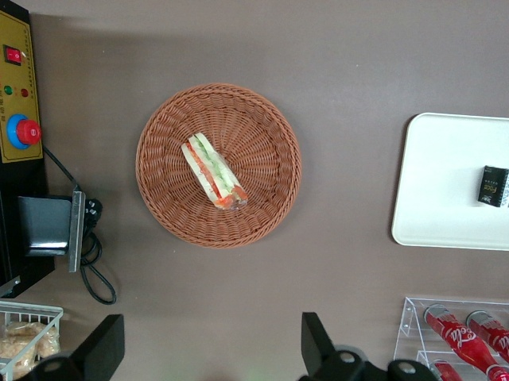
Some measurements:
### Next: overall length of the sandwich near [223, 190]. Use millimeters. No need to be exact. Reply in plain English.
Roughly 154 millimeters.

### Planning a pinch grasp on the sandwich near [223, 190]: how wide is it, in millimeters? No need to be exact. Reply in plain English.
roughly 53 millimeters

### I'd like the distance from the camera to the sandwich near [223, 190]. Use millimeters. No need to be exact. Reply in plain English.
It's about 479 millimeters away.

